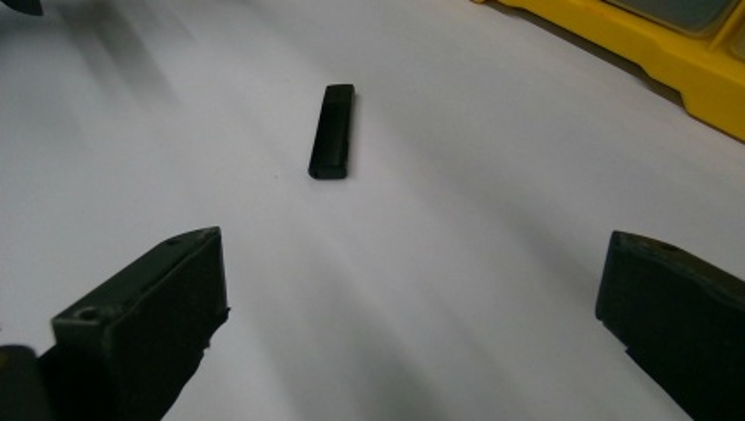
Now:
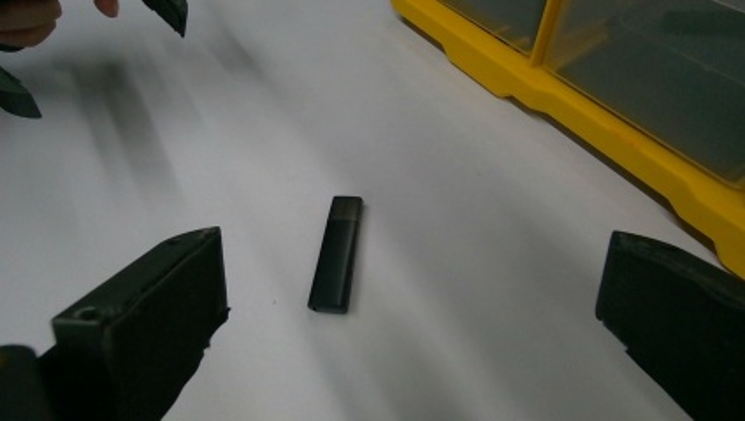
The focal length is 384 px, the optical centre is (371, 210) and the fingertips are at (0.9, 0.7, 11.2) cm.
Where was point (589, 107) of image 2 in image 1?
out of view
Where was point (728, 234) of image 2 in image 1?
[693, 78]
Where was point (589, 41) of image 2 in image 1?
out of view
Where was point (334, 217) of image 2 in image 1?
[328, 101]
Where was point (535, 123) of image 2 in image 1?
[512, 21]
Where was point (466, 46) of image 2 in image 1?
out of view
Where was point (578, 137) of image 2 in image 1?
[553, 24]
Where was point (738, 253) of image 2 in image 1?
[706, 98]
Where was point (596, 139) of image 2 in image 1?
[569, 19]
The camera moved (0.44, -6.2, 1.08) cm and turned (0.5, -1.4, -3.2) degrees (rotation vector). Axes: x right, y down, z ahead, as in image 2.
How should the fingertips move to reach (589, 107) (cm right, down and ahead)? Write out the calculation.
Match in image 1: out of view, so can't triangulate
Depth: about 20.2 cm
Right of the camera: about 11.6 cm
Down from the camera: about -5.5 cm
From the fingertips = (right, down, depth) - fingertips = (11.6, -5.5, 20.2) - (0.9, 0.7, 11.2) = (10.7, -6.2, 9.0) cm
Between the fingers? no
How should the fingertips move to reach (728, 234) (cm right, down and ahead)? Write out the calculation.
Match in image 1: (693, 78)
Lens distortion: small
Corrected for the turn = (693, 78) rotated by (-0.5, 1.4, 3.2) degrees = (715, 98)
Shift in y = 98 - 234 = -136 px
Pixels from centre = 98 - 210 = -112 px
Depth = (focal length * move down - pixels from centre * move ahead) / shift = (384 * (-6.2) - (-112) * 1.08) / (-136) = (-2380.8 - (-120.96)) / (-136) = -2259.84 / (-136) = 16.6 cm
Right of the camera: about 15.6 cm
Down from the camera: about 1.1 cm
From the fingertips = (right, down, depth) - fingertips = (15.6, 1.1, 16.6) - (0.9, 0.7, 11.2) = (14.7, 0.4, 5.4) cm
Between the fingers? no
